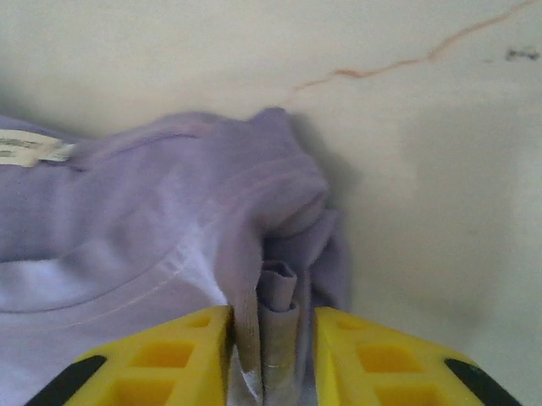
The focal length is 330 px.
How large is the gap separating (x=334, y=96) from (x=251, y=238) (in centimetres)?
5.0

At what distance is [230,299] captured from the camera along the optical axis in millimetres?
91

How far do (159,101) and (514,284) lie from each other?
0.13 metres

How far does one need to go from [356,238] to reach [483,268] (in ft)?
0.11

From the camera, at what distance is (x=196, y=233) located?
104 mm

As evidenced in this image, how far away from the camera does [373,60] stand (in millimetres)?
94

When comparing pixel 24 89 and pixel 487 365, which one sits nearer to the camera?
pixel 487 365

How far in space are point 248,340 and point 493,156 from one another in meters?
0.08

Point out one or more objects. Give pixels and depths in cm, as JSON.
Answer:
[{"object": "thin brown crack", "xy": [349, 73], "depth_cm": 9.7}, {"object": "t-shirt", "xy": [128, 229], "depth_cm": 11.9}]

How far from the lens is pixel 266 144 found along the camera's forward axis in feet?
0.34

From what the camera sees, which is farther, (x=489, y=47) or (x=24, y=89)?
(x=24, y=89)

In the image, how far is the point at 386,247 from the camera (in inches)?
3.93

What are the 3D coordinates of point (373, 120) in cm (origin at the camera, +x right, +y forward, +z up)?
(3.0, 9.6, 2.4)

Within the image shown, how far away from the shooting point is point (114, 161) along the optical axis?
0.12 m

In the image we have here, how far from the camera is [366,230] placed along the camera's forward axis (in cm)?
10.2

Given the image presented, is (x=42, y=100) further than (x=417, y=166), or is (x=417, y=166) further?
(x=42, y=100)

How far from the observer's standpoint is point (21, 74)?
0.556 feet

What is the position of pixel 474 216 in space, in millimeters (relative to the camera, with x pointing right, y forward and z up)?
(55, 88, -4)
